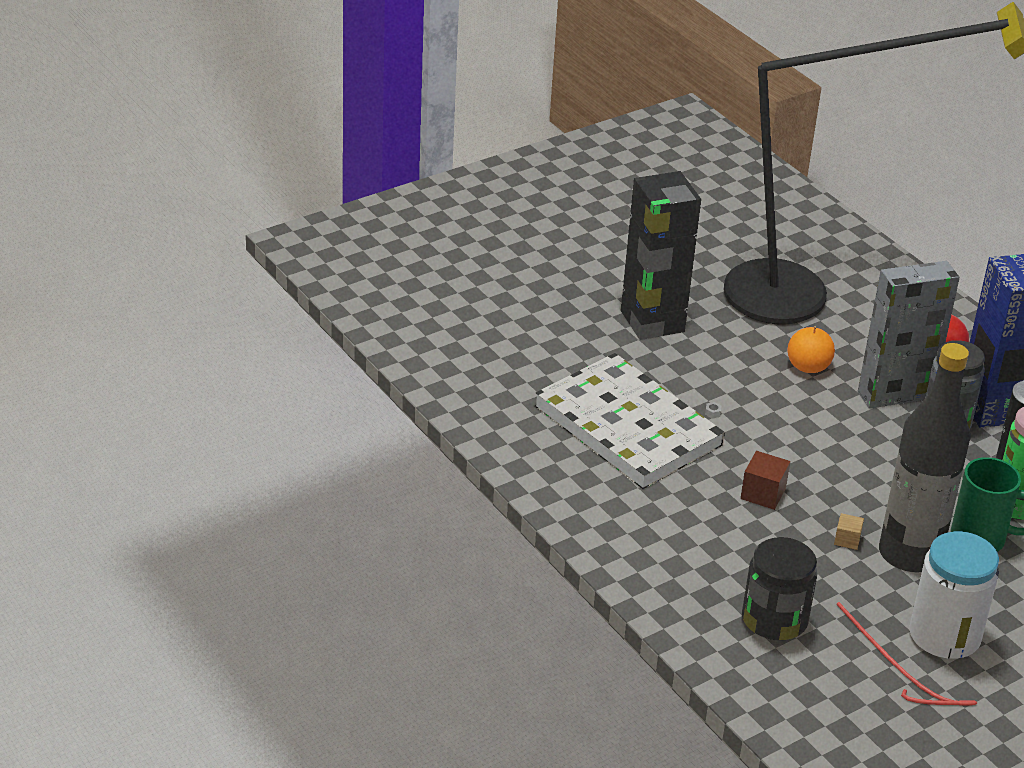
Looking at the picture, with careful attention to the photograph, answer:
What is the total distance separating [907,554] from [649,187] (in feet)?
1.943

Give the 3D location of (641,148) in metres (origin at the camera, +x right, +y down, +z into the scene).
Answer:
(0.196, -0.357, 3.262)

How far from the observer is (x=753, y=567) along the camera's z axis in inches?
95.29

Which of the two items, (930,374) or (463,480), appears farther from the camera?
(463,480)

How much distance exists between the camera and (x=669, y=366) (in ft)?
9.316

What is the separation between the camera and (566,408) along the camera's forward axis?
2.723m

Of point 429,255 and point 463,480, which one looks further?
point 463,480

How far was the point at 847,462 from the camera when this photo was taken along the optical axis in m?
2.703

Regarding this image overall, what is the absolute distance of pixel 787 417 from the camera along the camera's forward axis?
2.768m

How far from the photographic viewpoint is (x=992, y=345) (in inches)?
106.52

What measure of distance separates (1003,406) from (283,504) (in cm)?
149.0

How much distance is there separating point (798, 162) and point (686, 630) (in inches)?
78.94

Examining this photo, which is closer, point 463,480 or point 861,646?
point 861,646

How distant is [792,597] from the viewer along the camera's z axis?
7.872 ft

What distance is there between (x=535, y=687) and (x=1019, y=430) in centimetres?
117.5

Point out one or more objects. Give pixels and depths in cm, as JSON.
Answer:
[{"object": "block", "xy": [765, 480], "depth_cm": 260.4}, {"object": "book", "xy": [629, 420], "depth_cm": 271.1}]

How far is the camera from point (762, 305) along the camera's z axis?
292.7 centimetres

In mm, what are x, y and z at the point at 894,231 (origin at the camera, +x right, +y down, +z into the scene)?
(817, -326, 4593)
